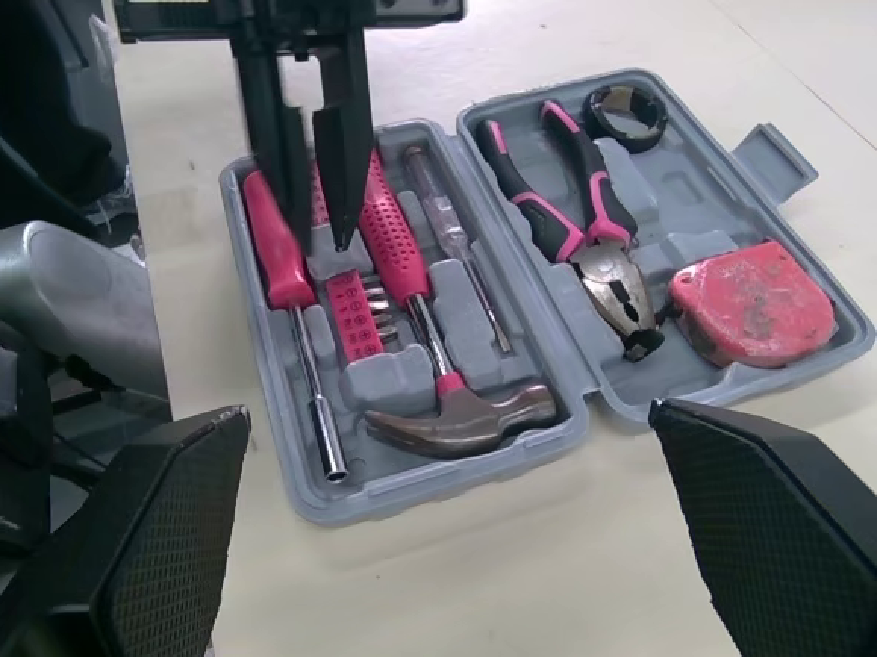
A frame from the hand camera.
[request] Can you estimate how far the black tape roll is from the hammer in m? A rough figure will do.
[reply] 0.22 m
[request] From this photo, how wide is the red tape measure in m? A rough figure will do.
[reply] 0.06 m
[request] depth from camera for the red tape measure
Use m. A rough figure will do.
[reply] 0.25 m
[request] Tell me the distance from the camera to the hammer. Use m. A rough figure will do.
[reply] 0.24 m
